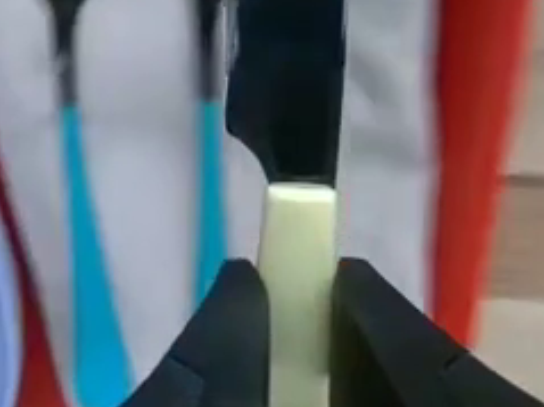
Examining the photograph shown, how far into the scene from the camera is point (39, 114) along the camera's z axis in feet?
0.64

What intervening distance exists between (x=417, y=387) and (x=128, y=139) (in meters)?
0.15

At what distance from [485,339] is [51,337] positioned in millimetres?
148

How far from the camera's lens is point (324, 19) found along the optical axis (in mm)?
96

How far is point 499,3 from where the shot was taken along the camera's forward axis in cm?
17.4

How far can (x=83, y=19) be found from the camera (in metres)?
0.19

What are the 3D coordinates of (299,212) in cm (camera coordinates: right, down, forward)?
(0.3, 0.1, 9.8)

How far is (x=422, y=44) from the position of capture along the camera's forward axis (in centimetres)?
18.3

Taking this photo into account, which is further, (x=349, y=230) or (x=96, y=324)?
(x=96, y=324)

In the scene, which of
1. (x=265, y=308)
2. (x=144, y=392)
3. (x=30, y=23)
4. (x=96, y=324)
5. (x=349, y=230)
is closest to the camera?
(x=144, y=392)

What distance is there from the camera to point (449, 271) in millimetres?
216

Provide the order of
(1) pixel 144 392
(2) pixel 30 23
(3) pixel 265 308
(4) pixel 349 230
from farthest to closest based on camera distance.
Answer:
(4) pixel 349 230 → (2) pixel 30 23 → (3) pixel 265 308 → (1) pixel 144 392

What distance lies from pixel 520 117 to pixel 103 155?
117 mm

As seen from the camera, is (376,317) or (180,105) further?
(180,105)

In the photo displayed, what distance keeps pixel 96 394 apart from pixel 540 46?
179 mm

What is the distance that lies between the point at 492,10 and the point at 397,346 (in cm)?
12.2

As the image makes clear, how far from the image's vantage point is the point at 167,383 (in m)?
0.07

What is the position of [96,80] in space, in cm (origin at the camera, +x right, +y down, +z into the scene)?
(-4.8, -3.4, 19.8)

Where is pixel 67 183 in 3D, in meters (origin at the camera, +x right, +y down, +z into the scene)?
(-0.059, -0.006, 0.207)

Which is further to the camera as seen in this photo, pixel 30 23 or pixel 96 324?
pixel 96 324

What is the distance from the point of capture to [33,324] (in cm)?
25.7

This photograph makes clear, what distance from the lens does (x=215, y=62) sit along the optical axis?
0.636 feet

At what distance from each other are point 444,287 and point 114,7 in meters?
0.12
